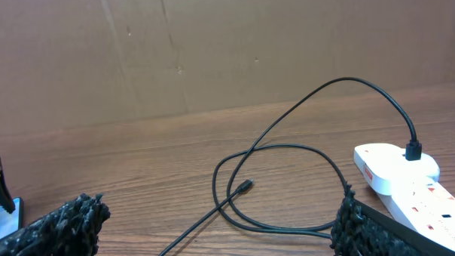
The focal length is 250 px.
[request] From the wrist camera, does the white power strip show up left or right of the gripper?
[reply] right
[request] Distance from the jaw tips to the white power strip along the approach axis (mm)? Number only.
[reply] 123
